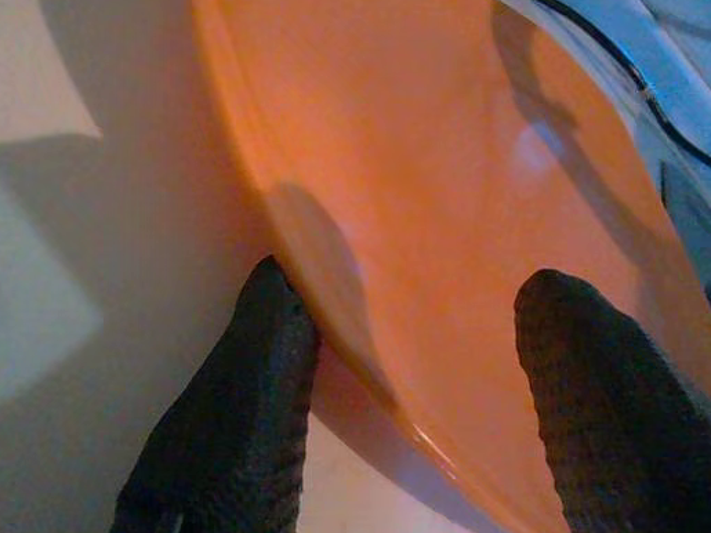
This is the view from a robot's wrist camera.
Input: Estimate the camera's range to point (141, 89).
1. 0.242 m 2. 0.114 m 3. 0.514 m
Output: 2
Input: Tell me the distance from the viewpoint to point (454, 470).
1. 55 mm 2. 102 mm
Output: 2
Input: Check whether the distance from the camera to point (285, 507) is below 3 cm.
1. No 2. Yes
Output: 1
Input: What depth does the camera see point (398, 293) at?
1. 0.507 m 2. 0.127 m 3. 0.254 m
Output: 2
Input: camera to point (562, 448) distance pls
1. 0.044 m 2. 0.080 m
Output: 2
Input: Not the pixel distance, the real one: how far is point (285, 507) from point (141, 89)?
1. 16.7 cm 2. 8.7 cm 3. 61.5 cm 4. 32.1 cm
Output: 2
